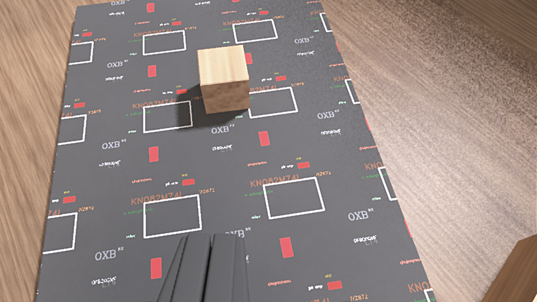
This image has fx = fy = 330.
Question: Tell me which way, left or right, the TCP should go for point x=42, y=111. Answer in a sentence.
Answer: In this image, point x=42, y=111 sits on the gripper's left.

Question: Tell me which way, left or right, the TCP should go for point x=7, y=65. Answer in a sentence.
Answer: In this image, point x=7, y=65 sits on the gripper's left.

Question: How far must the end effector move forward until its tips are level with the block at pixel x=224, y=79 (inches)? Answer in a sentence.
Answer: Moving straight along its axis, the tool tip reaches the level of the block at pixel x=224, y=79 after 3.7 inches.

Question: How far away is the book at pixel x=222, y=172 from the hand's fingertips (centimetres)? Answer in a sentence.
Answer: Measured from the fingertips, the book at pixel x=222, y=172 is 7.6 centimetres away.

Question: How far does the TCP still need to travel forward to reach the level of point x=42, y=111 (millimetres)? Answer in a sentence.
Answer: Along where the gripper points, the separation between its tips and point x=42, y=111 is 118 millimetres.

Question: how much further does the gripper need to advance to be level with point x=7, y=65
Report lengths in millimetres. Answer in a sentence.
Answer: In the pointing direction, the distance still to close between the jaws and point x=7, y=65 is 149 millimetres.

